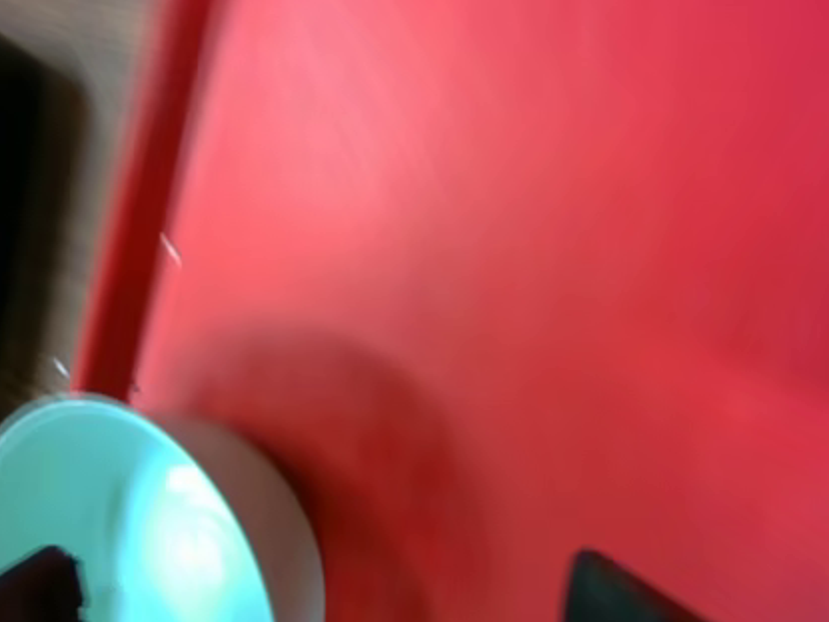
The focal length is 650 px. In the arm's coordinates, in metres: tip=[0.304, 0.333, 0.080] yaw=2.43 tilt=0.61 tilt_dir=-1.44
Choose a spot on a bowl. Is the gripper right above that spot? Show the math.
Bowl: pixel (154, 497)
Spot straight below the gripper: (468, 465)
Gap right in the image ≈ -0.107 m
Gap up in the image ≈ -0.023 m
Image right, in the arm's axes = (cos(yaw), sin(yaw)) = (cos(2.43), sin(2.43)) = (-0.757, 0.653)
Image up, in the arm's axes = (-sin(yaw), cos(yaw)) = (-0.653, -0.757)
Move = gap right × image right + gap up × image up = -0.107 × (-0.757, 0.653) + (-0.023) × (-0.653, -0.757) = (0.096, -0.052) m
Goal = tip + move = (0.304, 0.333) + (0.096, -0.052) = (0.400, 0.281) m
Length of the move = √(0.096² + (-0.052)²) = 0.109 m
Lined up (within 0.02 m)? 0.109 ≥ 0.02, so no
